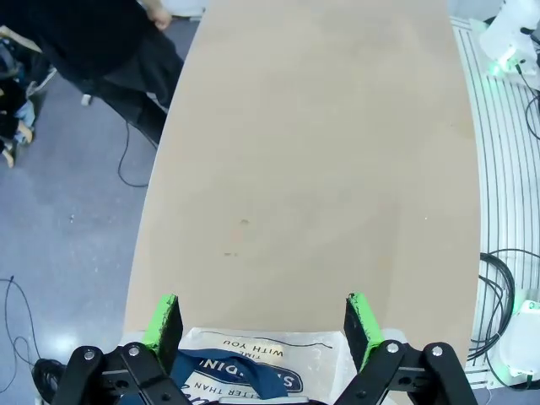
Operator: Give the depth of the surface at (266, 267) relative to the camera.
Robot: 47cm
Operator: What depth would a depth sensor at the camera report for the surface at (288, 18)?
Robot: 59cm
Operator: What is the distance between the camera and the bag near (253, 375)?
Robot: 29cm
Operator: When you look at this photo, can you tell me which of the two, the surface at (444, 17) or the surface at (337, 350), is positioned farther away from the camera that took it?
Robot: the surface at (444, 17)
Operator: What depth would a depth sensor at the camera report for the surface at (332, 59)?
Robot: 55cm
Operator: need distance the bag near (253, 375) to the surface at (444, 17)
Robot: 82cm
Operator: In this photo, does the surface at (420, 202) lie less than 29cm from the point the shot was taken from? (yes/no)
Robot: no
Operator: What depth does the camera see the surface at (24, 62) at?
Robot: 158cm
